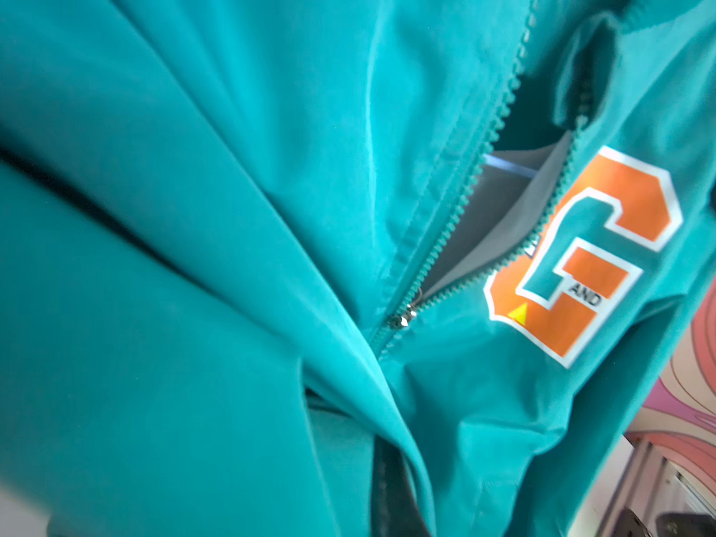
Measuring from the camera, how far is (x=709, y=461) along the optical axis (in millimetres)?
570

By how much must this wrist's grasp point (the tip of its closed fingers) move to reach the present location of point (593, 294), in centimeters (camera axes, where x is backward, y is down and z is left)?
(-4.6, -3.8, -11.1)

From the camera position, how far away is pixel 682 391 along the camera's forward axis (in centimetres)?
57.7

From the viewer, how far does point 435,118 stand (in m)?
0.085

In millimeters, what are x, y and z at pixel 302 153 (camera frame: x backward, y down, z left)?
(-72, -26, 13)

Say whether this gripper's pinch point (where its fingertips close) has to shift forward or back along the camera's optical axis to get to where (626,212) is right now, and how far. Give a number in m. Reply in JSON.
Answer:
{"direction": "forward", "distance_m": 0.039}

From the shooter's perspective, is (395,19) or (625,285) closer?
(395,19)

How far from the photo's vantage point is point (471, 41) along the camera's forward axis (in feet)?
0.258

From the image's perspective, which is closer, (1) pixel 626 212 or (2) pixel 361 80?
(2) pixel 361 80

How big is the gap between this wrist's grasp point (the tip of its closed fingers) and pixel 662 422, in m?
0.853

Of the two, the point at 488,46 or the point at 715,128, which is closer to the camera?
the point at 488,46

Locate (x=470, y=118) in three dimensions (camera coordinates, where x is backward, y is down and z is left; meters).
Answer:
(-0.086, -0.041, -0.033)

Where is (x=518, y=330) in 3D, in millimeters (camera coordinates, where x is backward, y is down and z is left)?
(-151, 29, -81)

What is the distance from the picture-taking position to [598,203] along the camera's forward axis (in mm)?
136

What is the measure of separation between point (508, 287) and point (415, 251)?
0.074 m

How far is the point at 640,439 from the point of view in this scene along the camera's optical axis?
64.2cm

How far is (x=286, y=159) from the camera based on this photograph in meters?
0.072

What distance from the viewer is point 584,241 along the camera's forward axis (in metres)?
0.142

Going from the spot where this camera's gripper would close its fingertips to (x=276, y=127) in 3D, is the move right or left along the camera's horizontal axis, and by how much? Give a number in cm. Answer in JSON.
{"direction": "left", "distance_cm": 2.0}

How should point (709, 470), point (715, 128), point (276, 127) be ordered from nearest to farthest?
point (276, 127) → point (715, 128) → point (709, 470)

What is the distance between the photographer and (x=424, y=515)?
3.03 inches

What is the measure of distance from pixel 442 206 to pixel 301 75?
0.053 meters

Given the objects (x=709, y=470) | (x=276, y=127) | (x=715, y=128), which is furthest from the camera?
(x=709, y=470)

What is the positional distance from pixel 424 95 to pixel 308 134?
0.035 m

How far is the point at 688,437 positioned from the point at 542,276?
2.562 feet

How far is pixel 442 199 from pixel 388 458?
0.228 feet

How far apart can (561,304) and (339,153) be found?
0.131 metres
